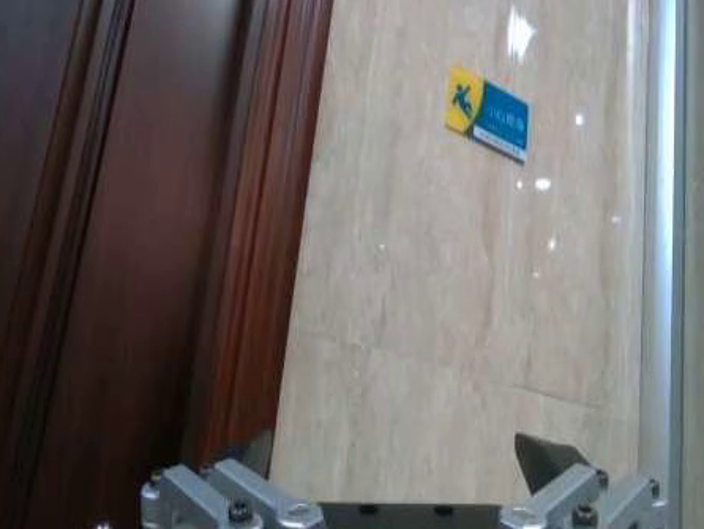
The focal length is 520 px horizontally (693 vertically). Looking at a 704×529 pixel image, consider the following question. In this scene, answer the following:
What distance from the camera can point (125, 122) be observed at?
0.550 m

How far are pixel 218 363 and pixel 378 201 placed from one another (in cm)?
20.8

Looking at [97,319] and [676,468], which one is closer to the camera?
[97,319]

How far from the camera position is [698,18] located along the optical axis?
0.793 metres

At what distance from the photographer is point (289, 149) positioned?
0.502 metres

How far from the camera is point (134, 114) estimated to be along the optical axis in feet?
1.817

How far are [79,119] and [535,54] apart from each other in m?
0.545

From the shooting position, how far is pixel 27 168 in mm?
512

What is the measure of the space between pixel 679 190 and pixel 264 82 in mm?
577

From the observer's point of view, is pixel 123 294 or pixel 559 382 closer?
pixel 123 294

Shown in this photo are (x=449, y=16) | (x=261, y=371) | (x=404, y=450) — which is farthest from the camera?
(x=449, y=16)

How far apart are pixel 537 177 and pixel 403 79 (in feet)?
0.660

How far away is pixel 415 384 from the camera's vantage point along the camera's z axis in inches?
21.26

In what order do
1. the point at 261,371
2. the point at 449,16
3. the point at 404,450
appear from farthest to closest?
1. the point at 449,16
2. the point at 404,450
3. the point at 261,371

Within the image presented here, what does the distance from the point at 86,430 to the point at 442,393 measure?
36.2 centimetres

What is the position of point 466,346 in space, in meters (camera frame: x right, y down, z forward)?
(0.130, 0.069, 0.570)

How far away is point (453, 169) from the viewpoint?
591 millimetres

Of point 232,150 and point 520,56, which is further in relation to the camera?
point 520,56

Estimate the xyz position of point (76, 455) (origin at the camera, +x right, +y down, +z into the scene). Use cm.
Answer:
(-26.5, 13.9, 49.8)

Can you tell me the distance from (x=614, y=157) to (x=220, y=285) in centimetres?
55.2

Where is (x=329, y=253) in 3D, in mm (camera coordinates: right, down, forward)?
(-22, -8, 521)

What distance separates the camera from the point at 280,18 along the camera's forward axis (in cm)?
52.0

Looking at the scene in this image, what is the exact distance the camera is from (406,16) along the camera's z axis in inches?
23.22
